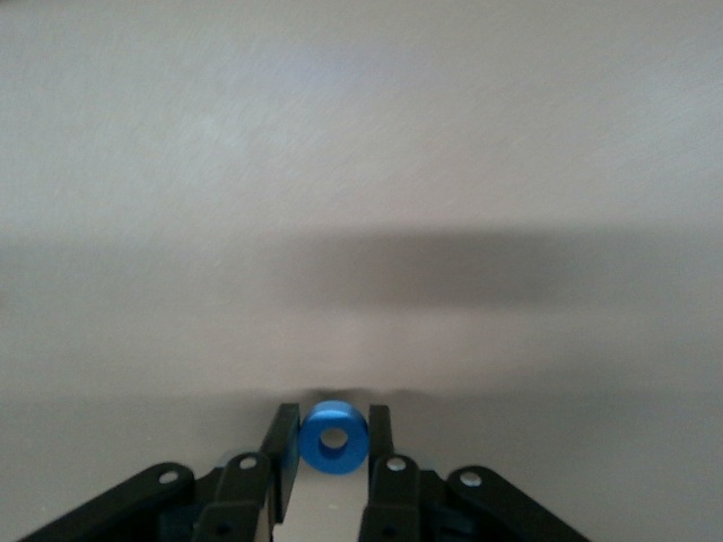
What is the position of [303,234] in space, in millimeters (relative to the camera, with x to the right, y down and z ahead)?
(-23, -15, 167)

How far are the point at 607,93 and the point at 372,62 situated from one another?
8.5 cm

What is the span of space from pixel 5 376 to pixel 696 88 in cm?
29.0

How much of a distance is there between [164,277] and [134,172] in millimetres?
41

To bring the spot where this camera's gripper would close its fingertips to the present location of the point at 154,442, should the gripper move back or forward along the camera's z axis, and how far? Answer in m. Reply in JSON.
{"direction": "forward", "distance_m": 0.019}

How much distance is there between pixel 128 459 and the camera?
0.604 ft

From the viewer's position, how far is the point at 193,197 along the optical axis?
166mm

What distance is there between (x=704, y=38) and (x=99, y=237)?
0.232 metres

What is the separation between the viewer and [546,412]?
175 mm

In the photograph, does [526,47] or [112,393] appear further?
[112,393]

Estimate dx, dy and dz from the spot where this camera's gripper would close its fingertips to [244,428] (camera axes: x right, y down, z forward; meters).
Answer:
(-0.039, 0.005, 0.016)

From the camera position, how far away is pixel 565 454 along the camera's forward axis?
0.177 meters

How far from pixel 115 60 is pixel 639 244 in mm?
206

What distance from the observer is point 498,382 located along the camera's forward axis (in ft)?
0.568

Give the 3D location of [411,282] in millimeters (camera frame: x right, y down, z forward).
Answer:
(18, 4, 168)

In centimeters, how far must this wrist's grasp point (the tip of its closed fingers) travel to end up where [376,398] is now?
2.2

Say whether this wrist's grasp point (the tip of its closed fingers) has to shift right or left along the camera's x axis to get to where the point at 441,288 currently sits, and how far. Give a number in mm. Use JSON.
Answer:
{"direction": "right", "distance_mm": 40}

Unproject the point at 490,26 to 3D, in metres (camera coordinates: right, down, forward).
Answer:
(0.045, -0.087, 0.153)

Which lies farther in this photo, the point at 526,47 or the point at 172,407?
the point at 172,407

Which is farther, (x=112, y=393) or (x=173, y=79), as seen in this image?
(x=112, y=393)

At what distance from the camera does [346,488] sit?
18.3 cm

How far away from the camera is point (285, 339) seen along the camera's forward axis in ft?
0.568

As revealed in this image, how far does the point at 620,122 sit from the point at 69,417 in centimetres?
24.7

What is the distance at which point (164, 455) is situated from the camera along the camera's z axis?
18.3 centimetres

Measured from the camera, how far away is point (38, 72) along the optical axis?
161mm
